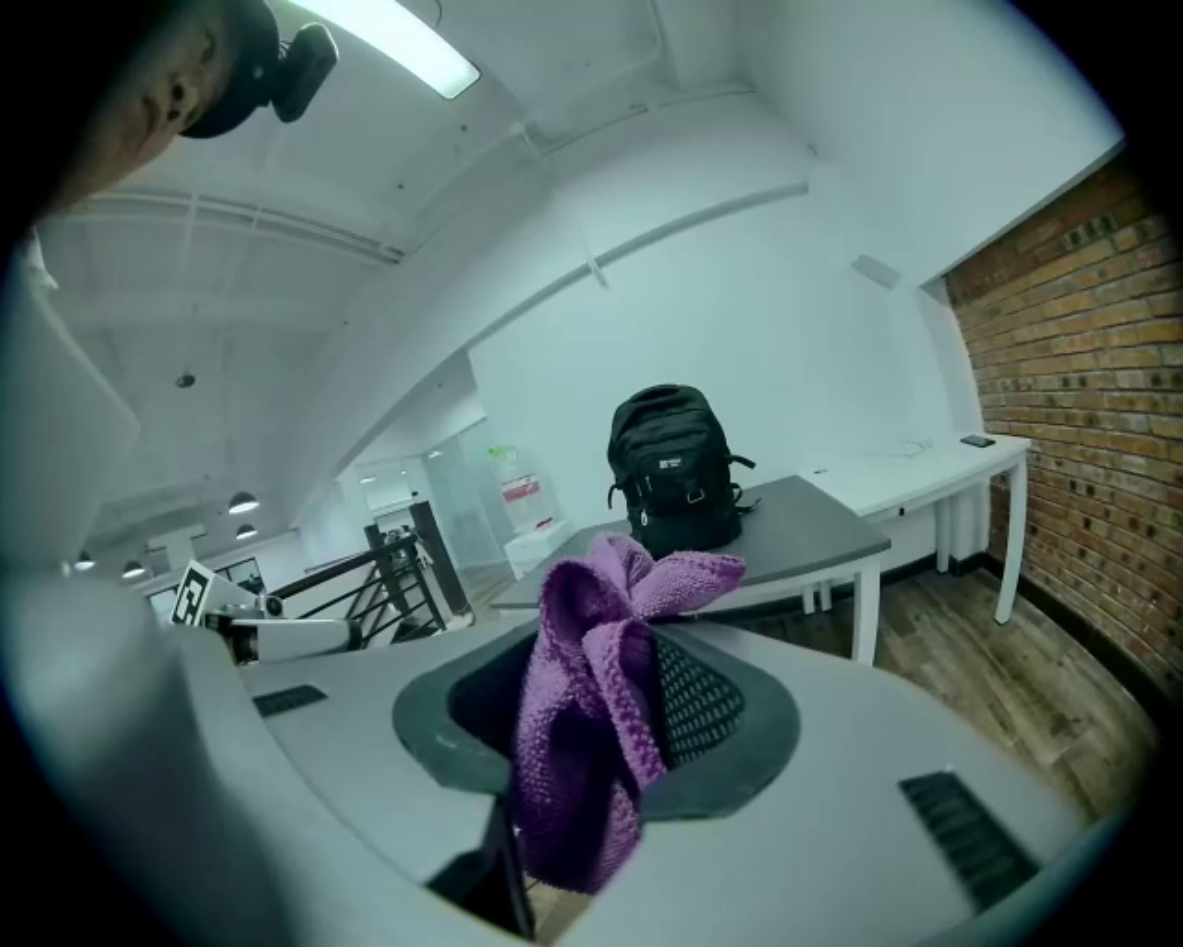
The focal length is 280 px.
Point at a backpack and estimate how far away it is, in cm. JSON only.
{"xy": [671, 461], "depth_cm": 71.4}
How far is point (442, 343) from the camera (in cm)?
178.0
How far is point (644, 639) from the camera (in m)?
0.07
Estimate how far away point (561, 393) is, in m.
1.54
